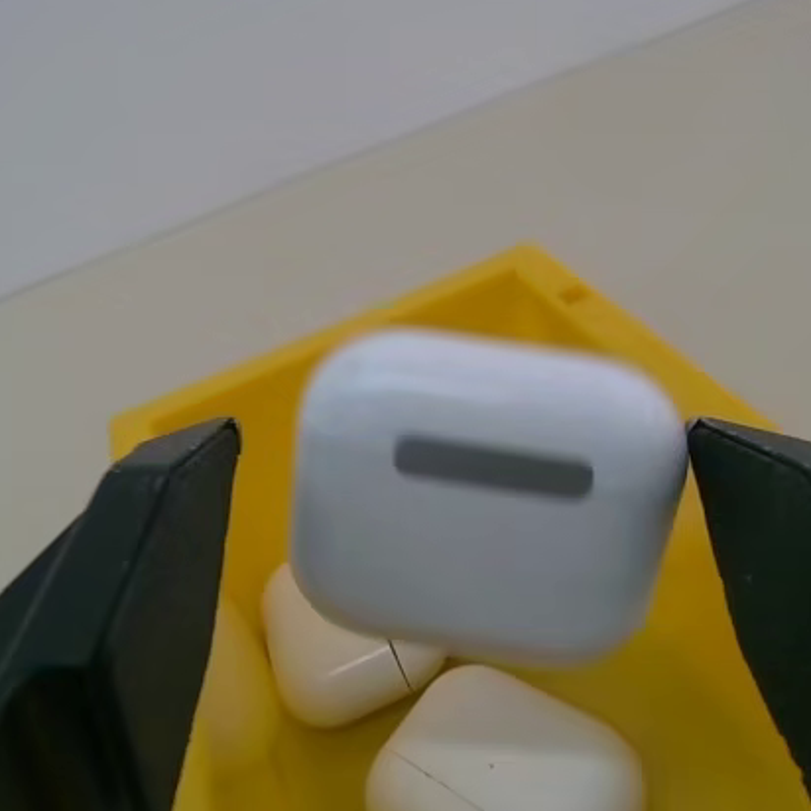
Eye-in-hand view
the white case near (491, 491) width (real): 5 cm.
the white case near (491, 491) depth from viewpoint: 9 cm.
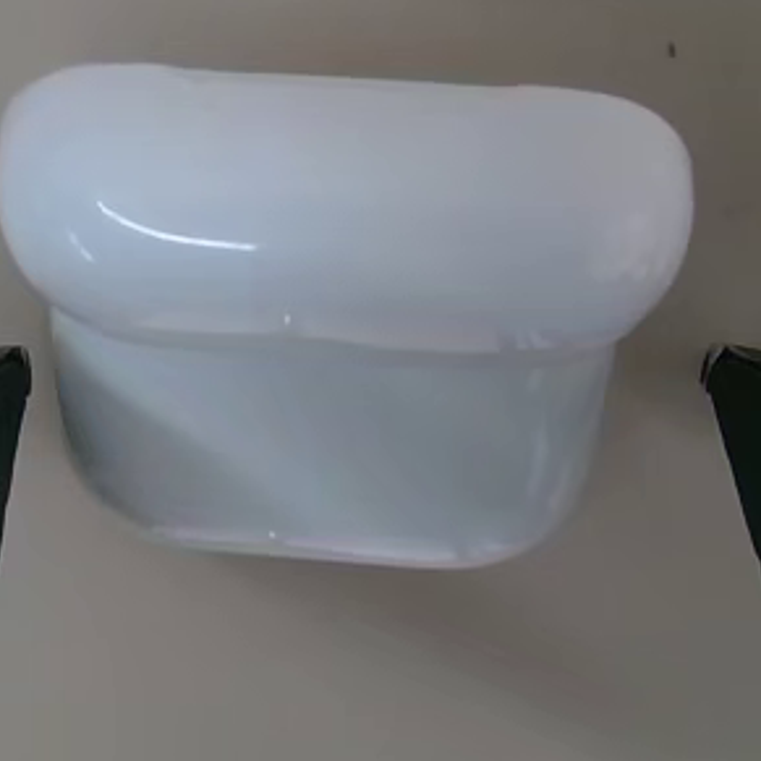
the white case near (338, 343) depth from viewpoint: 8 cm.
